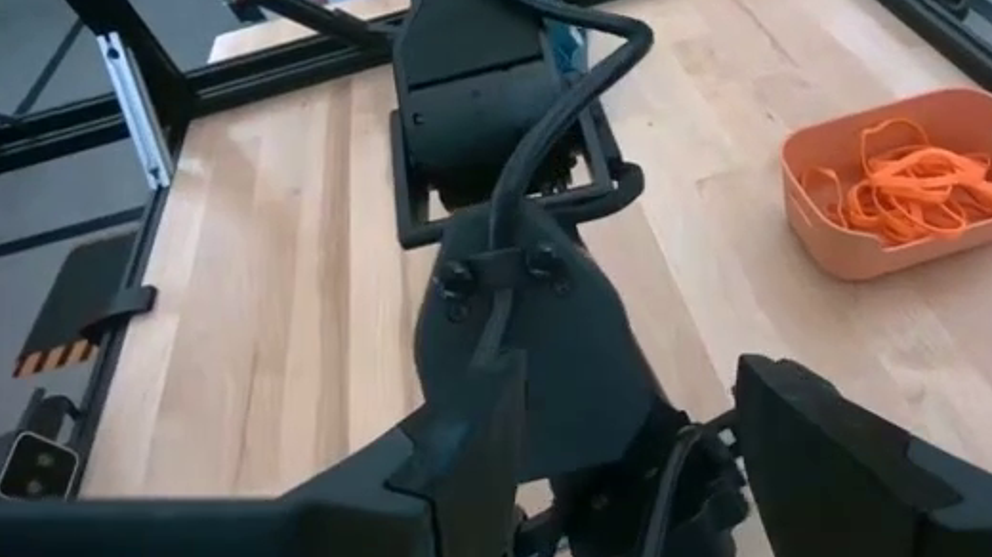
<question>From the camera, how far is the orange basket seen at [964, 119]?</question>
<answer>around 422 millimeters</answer>
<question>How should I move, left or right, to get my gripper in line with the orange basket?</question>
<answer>right</answer>
